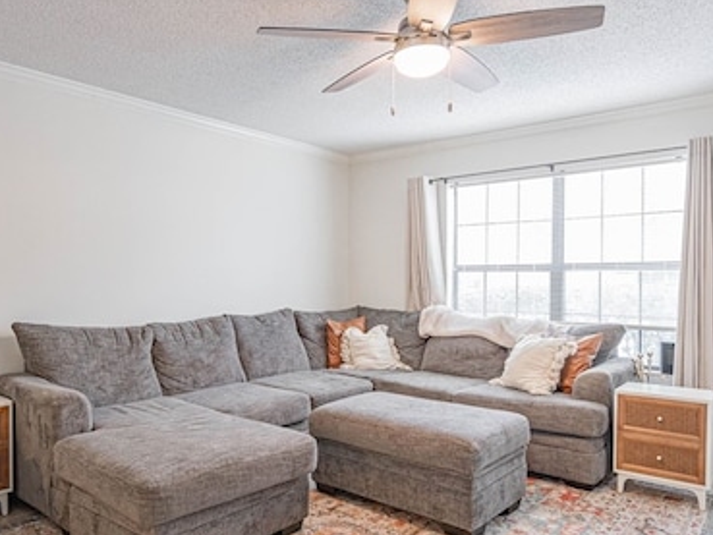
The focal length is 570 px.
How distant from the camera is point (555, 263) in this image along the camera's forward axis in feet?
15.5

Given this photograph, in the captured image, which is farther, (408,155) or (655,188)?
(408,155)

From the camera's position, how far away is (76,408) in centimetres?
257

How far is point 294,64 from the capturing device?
3.22m

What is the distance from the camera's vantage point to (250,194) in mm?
4731

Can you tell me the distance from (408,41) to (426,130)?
2.52 meters

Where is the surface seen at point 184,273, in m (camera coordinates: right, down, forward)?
(-1.31, 0.05, 4.20)

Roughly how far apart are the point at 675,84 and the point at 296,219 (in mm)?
3004

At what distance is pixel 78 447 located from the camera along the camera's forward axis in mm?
2346

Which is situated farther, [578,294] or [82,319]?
[578,294]

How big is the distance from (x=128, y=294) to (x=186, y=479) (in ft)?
6.75

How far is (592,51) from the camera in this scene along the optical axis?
314 centimetres

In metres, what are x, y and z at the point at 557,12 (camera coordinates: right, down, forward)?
(0.71, -0.90, 2.12)

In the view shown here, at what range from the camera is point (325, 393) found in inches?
148

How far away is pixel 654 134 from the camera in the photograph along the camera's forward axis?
4198 millimetres

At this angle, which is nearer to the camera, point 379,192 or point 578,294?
point 578,294

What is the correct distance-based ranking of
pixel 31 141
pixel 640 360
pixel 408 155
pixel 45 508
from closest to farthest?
pixel 45 508 → pixel 31 141 → pixel 640 360 → pixel 408 155

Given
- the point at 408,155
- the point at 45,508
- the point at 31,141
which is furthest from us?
the point at 408,155

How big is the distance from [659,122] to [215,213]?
10.8ft

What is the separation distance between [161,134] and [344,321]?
217cm

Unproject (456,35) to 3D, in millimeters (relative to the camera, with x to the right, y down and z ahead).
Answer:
(384, -901, 2295)

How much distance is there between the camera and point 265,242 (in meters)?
4.88

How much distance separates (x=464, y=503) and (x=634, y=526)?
3.08 feet
